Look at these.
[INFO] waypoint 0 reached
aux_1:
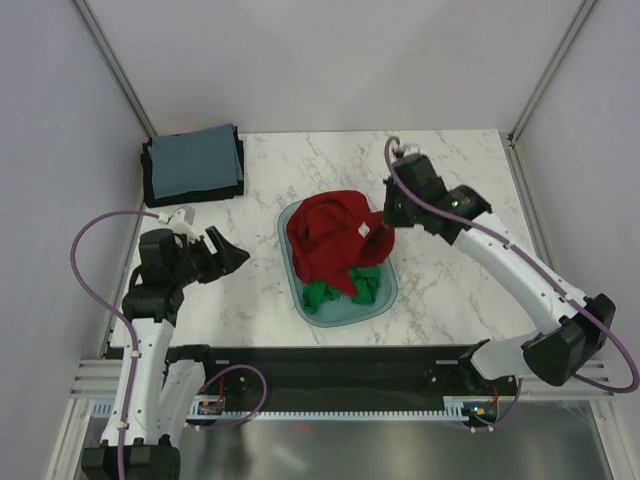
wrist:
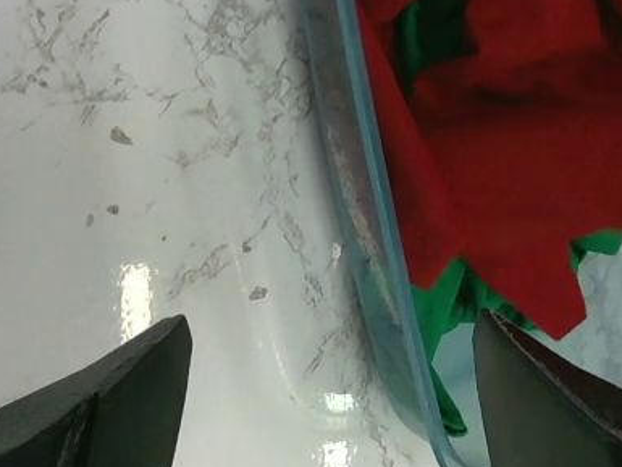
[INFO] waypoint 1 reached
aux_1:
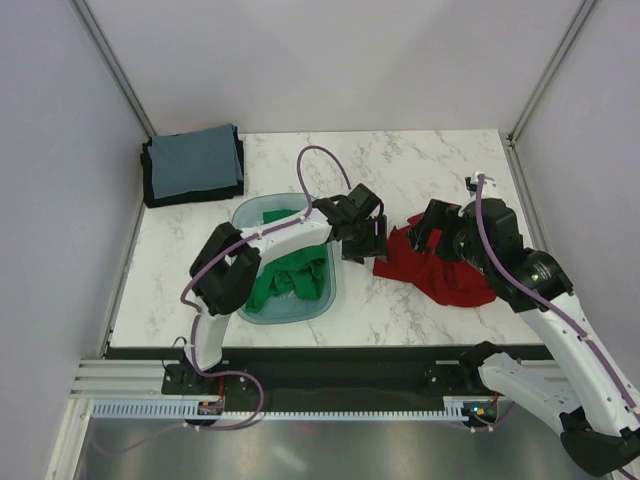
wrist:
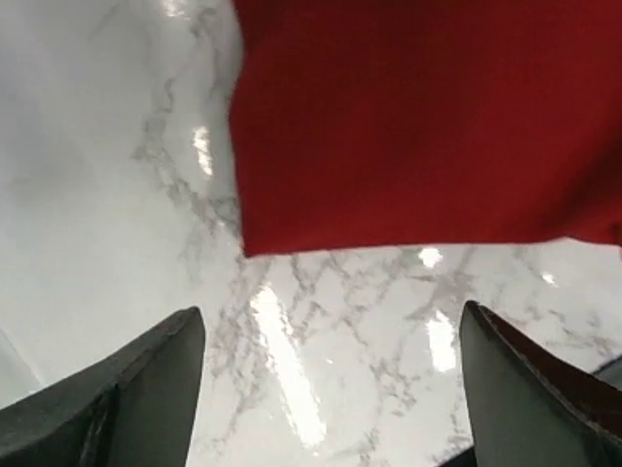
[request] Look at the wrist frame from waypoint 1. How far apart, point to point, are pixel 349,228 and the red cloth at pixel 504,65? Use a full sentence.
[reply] A straight line from pixel 349,228 to the red cloth at pixel 504,65 would be 6.4cm long.
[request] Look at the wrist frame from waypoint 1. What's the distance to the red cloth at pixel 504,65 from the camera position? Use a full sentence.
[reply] The distance between the lens and the red cloth at pixel 504,65 is 16.2cm.
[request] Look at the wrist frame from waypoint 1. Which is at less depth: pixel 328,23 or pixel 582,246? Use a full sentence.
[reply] Checking pixel 328,23 against pixel 582,246, the one with less depth is pixel 328,23.
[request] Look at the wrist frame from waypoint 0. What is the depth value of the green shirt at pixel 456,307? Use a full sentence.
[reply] The distance between the lens and the green shirt at pixel 456,307 is 36.6cm.
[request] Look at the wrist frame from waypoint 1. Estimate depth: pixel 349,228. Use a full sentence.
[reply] By my estimate, pixel 349,228 is 19.3cm from the camera.
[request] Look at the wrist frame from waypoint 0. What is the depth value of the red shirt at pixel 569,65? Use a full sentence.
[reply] The range from the camera to the red shirt at pixel 569,65 is 32.8cm.
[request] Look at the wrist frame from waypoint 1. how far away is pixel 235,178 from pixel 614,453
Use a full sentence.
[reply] Measured point to point, pixel 614,453 and pixel 235,178 are 14.5cm apart.
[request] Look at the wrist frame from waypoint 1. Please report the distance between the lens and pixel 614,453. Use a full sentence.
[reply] The range from the camera to pixel 614,453 is 6.7cm.
